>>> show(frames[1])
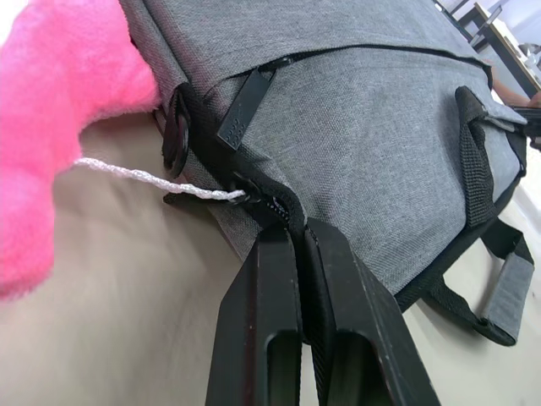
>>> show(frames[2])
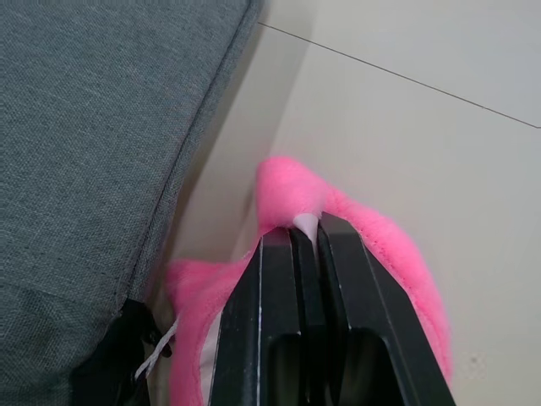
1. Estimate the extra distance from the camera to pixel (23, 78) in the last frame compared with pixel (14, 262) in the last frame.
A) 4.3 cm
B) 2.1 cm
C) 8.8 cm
B
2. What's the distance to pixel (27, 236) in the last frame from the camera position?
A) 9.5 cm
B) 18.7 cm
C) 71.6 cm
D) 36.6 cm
A
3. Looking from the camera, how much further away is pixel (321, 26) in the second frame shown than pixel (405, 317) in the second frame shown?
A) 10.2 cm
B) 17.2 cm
B
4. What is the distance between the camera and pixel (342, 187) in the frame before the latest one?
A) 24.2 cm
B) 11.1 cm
B
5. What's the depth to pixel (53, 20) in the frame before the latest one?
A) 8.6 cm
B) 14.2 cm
A
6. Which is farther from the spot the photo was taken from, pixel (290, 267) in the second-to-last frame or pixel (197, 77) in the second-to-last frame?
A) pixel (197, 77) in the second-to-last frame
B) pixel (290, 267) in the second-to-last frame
A
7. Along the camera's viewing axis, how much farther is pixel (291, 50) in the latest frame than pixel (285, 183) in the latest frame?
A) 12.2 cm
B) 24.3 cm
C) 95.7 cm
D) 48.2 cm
A
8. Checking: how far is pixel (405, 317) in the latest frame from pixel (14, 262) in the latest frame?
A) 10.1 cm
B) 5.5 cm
A
